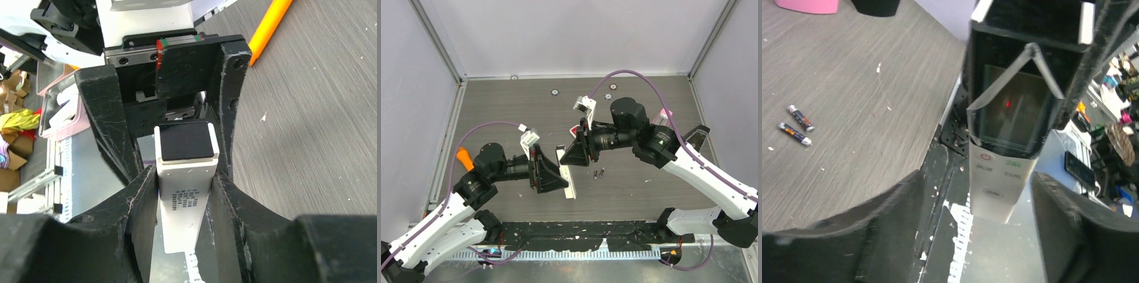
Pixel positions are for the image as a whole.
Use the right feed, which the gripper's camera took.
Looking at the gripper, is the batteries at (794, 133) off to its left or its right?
left
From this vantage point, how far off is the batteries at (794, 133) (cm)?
33.5
